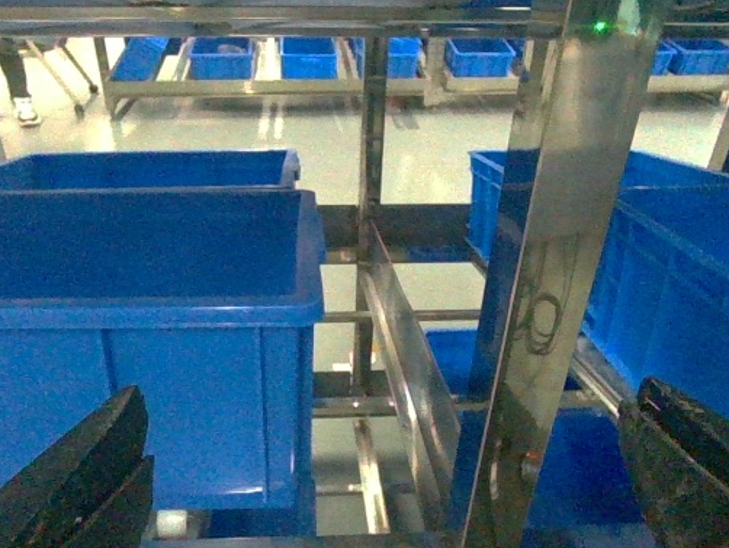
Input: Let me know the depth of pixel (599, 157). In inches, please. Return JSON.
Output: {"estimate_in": 9.5}
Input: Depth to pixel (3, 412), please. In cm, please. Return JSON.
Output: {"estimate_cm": 38.8}
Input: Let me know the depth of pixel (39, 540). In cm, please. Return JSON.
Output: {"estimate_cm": 6.9}
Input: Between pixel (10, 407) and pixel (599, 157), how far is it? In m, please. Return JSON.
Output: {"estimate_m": 0.389}
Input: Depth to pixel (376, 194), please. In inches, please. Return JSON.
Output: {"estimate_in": 41.0}
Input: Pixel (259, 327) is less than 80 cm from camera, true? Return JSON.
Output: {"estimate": true}
